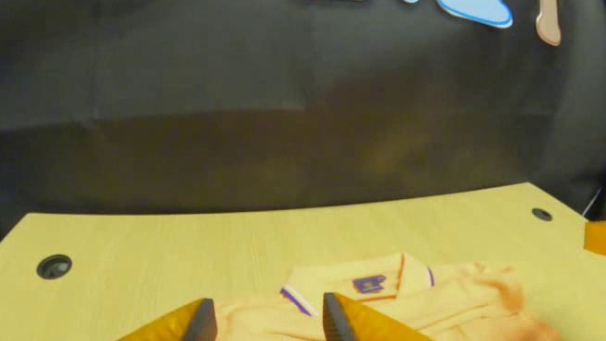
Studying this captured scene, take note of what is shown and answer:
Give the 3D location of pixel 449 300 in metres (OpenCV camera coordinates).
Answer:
(0.180, 0.173, 0.289)

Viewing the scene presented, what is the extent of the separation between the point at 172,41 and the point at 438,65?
15.96 inches

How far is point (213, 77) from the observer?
1.209ft

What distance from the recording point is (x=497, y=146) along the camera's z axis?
53.2 cm

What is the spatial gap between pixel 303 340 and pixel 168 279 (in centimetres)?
18.3

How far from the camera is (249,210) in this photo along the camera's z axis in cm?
47.0

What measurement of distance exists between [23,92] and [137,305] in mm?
416

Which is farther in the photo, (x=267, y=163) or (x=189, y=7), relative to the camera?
(x=267, y=163)

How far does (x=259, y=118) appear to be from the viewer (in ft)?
1.326

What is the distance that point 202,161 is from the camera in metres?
0.416

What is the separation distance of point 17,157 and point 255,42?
0.464 metres

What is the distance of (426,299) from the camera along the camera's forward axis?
0.291 m

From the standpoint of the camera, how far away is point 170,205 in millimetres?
439

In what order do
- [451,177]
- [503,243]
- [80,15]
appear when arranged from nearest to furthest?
[80,15]
[503,243]
[451,177]

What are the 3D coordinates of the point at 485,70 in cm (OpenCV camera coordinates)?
(34.6, -20.8, 44.5)

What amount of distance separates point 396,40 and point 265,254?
40.0 cm

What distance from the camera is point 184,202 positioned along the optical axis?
44.0cm

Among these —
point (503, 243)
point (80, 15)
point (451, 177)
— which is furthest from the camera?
point (451, 177)

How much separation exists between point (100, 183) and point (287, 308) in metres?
0.361

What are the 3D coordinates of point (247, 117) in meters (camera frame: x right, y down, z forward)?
(-0.076, -0.084, 0.400)

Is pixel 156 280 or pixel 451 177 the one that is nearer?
pixel 156 280

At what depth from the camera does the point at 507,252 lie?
38.6 centimetres
